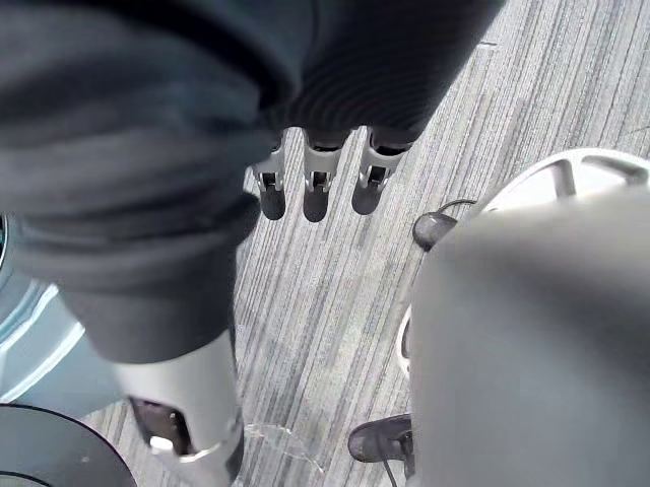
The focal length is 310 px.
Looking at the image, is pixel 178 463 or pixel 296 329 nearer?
pixel 178 463

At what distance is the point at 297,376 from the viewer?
60.2 cm

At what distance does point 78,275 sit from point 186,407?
0.110ft

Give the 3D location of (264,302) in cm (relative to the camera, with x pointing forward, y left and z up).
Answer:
(62.9, 10.7, -9.7)

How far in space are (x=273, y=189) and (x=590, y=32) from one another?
2.226 feet

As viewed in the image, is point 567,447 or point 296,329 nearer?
point 567,447

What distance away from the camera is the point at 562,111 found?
1.642 feet

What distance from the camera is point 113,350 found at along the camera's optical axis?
0.056 m

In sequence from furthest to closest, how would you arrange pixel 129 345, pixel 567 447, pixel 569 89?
pixel 569 89 → pixel 567 447 → pixel 129 345

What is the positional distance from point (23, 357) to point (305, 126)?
1.649ft

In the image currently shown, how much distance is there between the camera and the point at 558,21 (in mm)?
507

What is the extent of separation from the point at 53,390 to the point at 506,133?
794 millimetres

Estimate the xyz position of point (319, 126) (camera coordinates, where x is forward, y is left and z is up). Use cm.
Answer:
(7.1, -0.1, 3.0)

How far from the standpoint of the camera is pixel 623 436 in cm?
9.5

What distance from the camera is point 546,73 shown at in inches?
20.05

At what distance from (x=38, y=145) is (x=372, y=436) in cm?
60.7

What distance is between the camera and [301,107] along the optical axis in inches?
2.51

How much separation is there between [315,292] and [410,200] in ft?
0.819

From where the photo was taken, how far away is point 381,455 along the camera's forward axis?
1.720ft

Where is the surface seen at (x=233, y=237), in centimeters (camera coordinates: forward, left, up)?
(5.8, 1.6, 0.3)

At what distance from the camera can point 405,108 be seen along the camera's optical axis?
0.071 metres

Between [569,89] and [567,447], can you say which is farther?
[569,89]

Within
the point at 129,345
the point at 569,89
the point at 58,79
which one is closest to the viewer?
the point at 58,79
